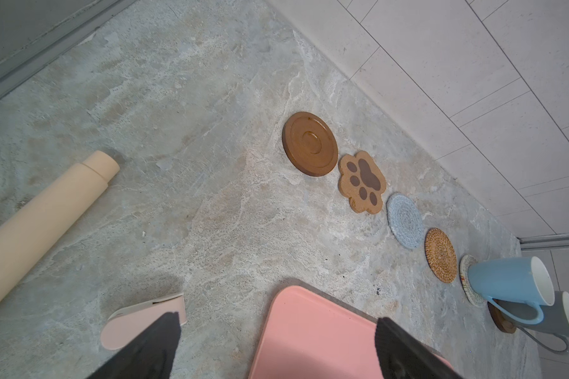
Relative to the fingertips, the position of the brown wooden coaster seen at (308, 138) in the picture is higher.
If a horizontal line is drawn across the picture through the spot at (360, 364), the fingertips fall above it.
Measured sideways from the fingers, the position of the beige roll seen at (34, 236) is 7.7 inches left.
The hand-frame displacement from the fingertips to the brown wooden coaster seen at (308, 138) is 1.9 inches right, 0.3 inches up and 12.0 inches forward.
